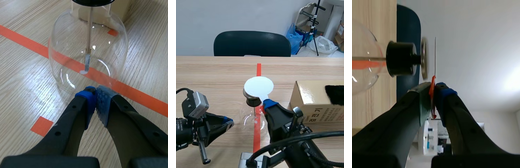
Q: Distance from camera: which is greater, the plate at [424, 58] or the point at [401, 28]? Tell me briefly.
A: I think the point at [401, 28].
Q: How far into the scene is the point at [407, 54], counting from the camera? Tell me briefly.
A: I'd estimate 143 mm.
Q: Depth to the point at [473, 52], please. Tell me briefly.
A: 1297 mm or so.
